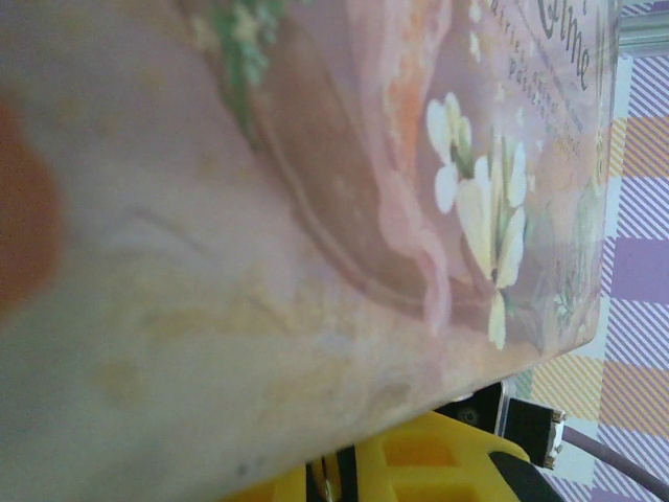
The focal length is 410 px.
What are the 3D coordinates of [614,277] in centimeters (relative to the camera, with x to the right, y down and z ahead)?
(40.8, 3.6, 58.0)

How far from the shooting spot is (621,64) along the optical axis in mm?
604

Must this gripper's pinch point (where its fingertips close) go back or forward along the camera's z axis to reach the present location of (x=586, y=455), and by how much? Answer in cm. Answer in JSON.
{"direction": "forward", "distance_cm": 47.4}

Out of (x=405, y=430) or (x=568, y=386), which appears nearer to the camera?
(x=405, y=430)

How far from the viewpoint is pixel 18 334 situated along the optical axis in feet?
0.112

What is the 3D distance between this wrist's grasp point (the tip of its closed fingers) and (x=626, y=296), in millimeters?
636

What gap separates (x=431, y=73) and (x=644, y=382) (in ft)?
2.195

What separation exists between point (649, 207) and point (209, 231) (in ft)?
2.319

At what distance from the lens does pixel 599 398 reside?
57.0 cm

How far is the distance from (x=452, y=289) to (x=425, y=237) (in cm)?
1.4

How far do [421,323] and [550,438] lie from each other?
0.471 feet

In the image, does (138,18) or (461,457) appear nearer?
(138,18)

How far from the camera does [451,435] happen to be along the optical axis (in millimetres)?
67

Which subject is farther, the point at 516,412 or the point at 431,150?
the point at 516,412

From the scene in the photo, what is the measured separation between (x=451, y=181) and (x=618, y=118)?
68.7 cm

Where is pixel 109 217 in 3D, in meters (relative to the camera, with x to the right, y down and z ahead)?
(-0.020, -0.003, 0.037)

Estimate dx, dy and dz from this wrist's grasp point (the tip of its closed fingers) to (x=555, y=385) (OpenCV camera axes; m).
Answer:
(0.330, 0.159, 0.500)

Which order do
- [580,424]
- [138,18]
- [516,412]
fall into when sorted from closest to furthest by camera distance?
[138,18] → [516,412] → [580,424]

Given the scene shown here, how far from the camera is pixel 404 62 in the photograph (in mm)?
63

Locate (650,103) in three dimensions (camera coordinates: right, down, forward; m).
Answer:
(0.464, -0.215, 0.585)

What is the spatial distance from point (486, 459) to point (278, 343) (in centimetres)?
3.7

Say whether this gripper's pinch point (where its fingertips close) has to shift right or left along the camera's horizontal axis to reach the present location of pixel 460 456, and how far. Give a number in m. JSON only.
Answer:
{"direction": "right", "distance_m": 0.019}

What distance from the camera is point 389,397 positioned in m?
0.065

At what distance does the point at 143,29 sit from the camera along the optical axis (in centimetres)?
3.8

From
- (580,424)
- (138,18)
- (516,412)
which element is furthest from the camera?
(580,424)

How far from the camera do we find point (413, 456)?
6.5 centimetres

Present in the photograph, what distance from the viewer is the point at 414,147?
66 millimetres
